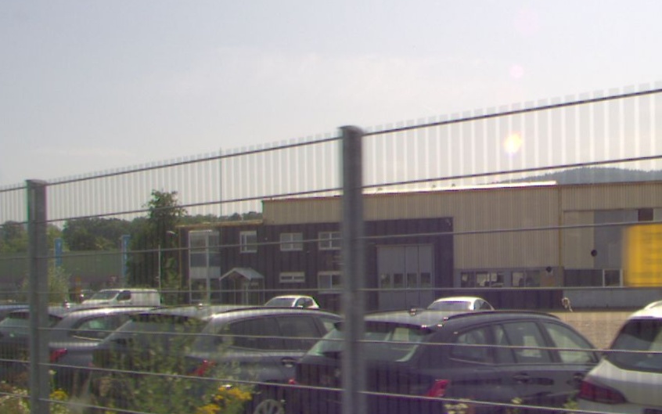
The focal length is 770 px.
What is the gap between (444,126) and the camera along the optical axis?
290 cm

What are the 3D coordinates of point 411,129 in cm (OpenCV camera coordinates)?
(31, -28, 294)

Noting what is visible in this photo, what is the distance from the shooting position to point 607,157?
2.42 metres

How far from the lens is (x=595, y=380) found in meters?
4.66

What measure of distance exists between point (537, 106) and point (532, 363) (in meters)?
0.87

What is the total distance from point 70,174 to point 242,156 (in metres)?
1.39

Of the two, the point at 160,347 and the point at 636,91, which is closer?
the point at 636,91

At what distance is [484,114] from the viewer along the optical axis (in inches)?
107

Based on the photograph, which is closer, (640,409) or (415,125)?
(415,125)

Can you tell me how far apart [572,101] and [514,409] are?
4.24 metres

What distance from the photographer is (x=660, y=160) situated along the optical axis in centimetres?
226

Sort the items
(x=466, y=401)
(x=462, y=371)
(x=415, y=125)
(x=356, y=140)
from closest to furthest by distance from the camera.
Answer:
(x=462, y=371)
(x=415, y=125)
(x=356, y=140)
(x=466, y=401)

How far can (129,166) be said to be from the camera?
412 centimetres

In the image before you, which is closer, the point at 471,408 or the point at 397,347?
the point at 397,347

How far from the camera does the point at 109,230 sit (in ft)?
14.1

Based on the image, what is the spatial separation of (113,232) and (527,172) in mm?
2392

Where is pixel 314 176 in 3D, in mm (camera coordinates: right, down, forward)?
(-56, -121, 3327)

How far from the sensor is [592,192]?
51144 millimetres

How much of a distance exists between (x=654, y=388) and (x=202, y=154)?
290cm

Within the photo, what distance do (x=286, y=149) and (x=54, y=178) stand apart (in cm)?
191

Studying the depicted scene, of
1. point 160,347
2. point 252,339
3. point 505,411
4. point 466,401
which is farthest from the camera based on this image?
point 505,411

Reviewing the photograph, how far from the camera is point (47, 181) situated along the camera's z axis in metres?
4.86

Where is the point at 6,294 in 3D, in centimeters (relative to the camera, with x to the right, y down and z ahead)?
(-193, 53, 506)
